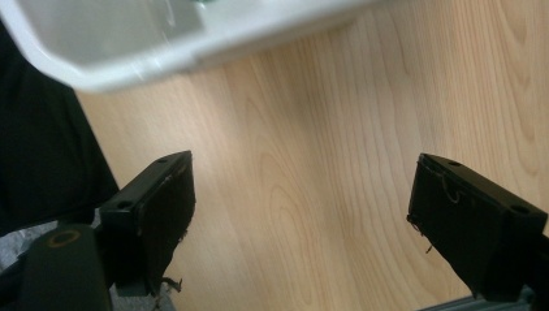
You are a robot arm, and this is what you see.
Measured from the camera, the farther of point x=332, y=210 and point x=172, y=186 is point x=332, y=210.
The real-world distance between point x=115, y=103 and point x=221, y=195 is approximately 4 in.
In this image, the depth of point x=76, y=143 is roughly 10 in.
